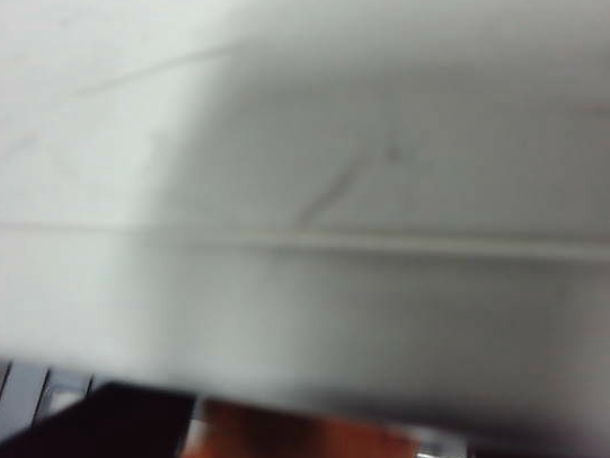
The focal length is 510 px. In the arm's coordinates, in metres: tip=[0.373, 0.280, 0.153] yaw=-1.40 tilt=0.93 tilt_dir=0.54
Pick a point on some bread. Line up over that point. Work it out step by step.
Bread: at (290, 456)
Spot straight below the gripper: (325, 340)
Gap right in the image ≈ -0.021 m
Gap up in the image ≈ -0.024 m
Image right, in the arm's axes = (cos(yaw), sin(yaw)) = (cos(-1.40), sin(-1.40)) = (0.170, -0.985)
Image up, in the arm's axes = (-sin(yaw), cos(yaw)) = (0.985, 0.170)
Move = gap right × image right + gap up × image up = -0.021 × (0.170, -0.985) + (-0.024) × (0.985, 0.170) = (-0.027, 0.017) m
New position = tip + move = (0.373, 0.280) + (-0.027, 0.017) = (0.346, 0.297) m
Distance to move = √((-0.027)² + 0.017²) = 0.032 m
Lined up before the move (within 0.02 m)? 0.032 ≥ 0.02, so no
